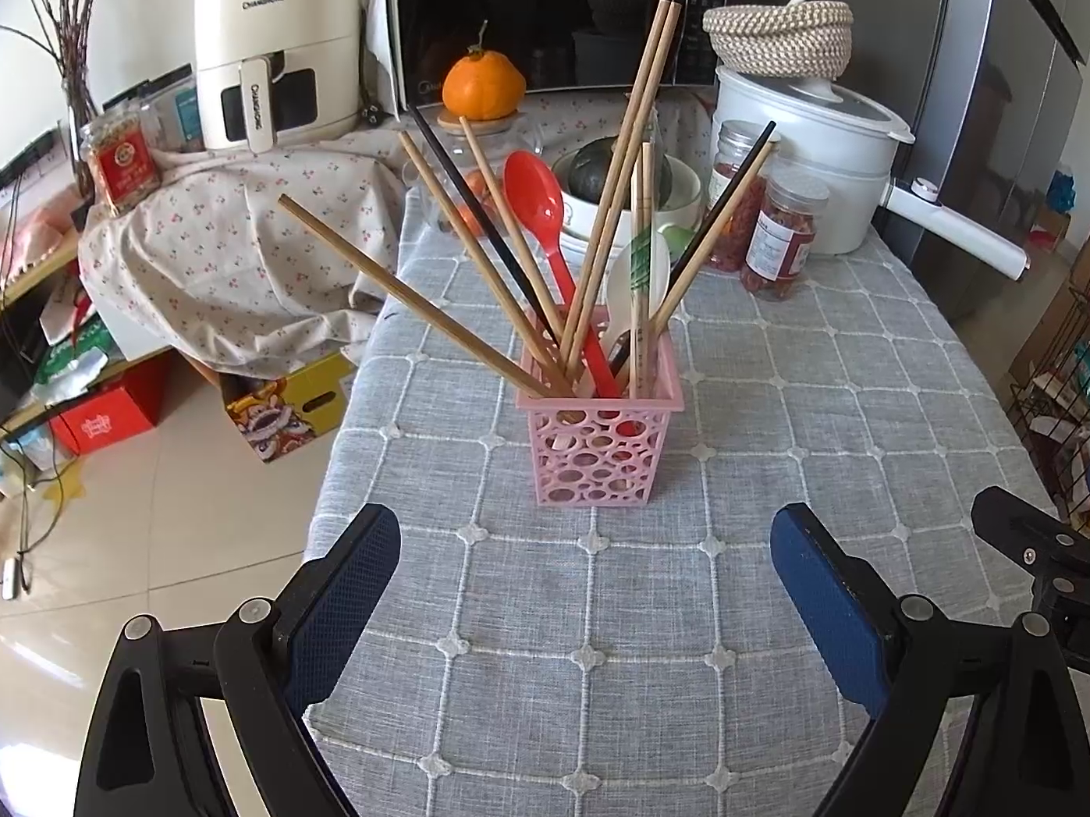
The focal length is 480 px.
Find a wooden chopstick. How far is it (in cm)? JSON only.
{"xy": [513, 374], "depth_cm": 20.6}
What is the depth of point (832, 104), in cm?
40.7
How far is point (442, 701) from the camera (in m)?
0.197
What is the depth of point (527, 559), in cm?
26.2
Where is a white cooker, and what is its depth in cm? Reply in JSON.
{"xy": [834, 128], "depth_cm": 38.0}
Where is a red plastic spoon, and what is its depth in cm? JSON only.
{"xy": [534, 195], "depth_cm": 22.3}
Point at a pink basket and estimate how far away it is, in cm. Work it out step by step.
Position in the image: (595, 449)
Edges: (531, 446), (671, 414)
Apparent size = √((671 − 531)² + (446 − 414)²) = 144 px
Physical size ≈ 7.3 cm
Depth = focal length × physical size / apparent size = 480 × 7.3 / 144 = 24.3 cm
